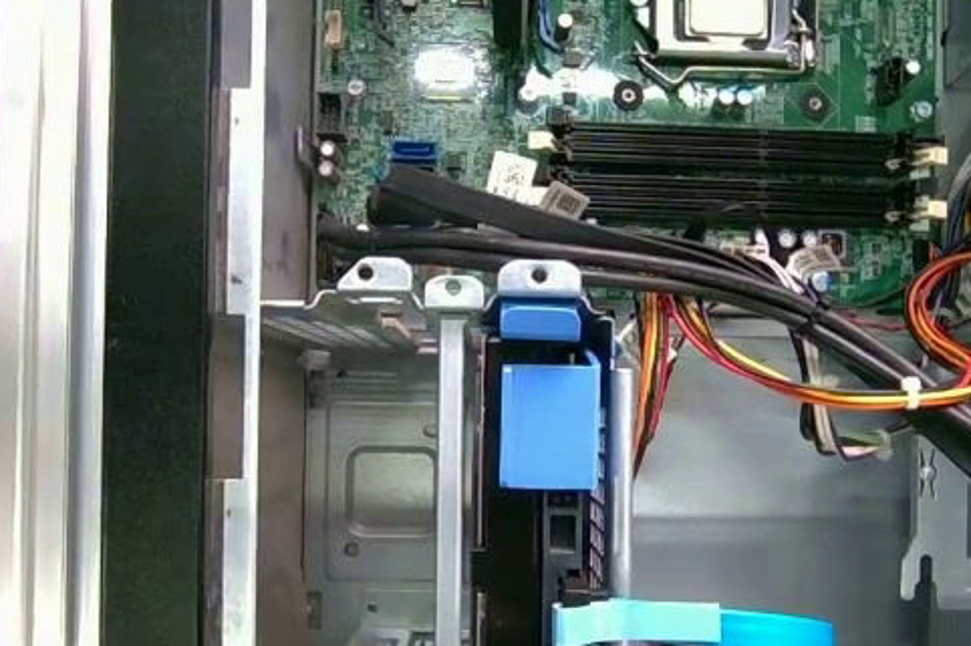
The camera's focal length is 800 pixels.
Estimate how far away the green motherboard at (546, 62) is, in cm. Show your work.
Real span ≈ 24.8 cm
Opposite edges: (317, 62), (937, 62)
Span in pixels = 937 − 317 = 620 px
Depth = focal length × real span ÷ span in pixels = 800 × 24.8 ÷ 620 = 32.0 cm
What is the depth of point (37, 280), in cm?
31.6
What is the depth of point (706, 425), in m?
0.330
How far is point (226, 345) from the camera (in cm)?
15.4
